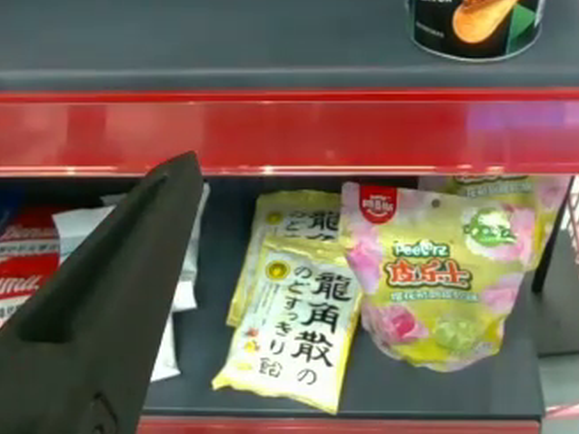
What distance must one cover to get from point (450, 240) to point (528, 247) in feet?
0.21

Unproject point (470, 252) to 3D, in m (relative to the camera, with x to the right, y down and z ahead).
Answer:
(0.154, 0.031, 0.488)

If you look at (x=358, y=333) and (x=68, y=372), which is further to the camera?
(x=358, y=333)

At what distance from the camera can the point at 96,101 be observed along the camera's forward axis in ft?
0.93

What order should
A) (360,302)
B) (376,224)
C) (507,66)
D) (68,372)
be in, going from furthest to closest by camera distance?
(360,302), (376,224), (507,66), (68,372)

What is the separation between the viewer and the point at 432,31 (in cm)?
25.1

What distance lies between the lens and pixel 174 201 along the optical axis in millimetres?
117

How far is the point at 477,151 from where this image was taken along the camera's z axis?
0.26 meters

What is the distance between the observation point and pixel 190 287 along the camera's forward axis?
0.69 m

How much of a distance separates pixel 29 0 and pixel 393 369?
45.4cm

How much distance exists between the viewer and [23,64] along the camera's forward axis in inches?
11.97

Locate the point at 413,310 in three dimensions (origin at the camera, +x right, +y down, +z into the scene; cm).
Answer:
(11.7, 8.9, 54.8)

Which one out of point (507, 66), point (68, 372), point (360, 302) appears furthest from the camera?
point (360, 302)

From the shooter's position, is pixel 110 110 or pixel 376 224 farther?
pixel 376 224

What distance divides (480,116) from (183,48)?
0.481ft

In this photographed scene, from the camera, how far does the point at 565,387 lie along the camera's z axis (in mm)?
1044

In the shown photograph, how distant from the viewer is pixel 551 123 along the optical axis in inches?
9.74

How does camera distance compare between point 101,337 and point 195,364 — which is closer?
point 101,337

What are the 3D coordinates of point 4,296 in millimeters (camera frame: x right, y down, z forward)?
(-306, 86, 697)

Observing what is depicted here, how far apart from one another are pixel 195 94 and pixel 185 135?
0.02m

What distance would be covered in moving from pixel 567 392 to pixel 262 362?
0.71 m

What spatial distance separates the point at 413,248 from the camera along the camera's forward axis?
509 mm

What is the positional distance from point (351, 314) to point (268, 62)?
40.3 centimetres
